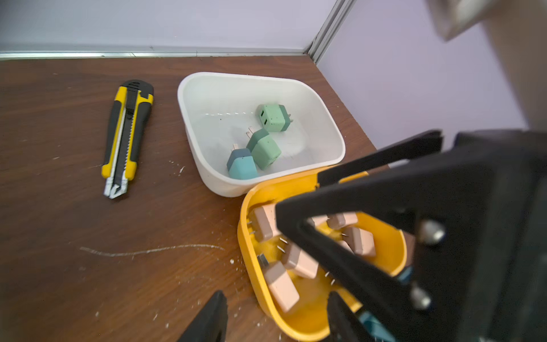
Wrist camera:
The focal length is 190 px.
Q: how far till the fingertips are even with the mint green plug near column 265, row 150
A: 21.7 cm in the pointing direction.
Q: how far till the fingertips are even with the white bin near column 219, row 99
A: 26.7 cm in the pointing direction.
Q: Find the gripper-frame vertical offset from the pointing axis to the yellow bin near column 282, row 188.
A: Shift 3.3 cm down.
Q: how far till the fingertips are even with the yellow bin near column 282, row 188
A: 17.0 cm in the pointing direction.
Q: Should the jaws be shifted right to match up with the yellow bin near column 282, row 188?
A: yes
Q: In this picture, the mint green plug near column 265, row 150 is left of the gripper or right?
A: I'd say left.
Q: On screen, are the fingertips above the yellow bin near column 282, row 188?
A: No.
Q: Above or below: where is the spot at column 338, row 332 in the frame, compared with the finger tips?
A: In the frame, the spot at column 338, row 332 is below the finger tips.
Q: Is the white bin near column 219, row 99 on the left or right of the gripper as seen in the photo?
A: Left, judging by the image.
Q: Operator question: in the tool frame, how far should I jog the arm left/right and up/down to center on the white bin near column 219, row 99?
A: You'd move 8.6 cm left and 6.6 cm up.
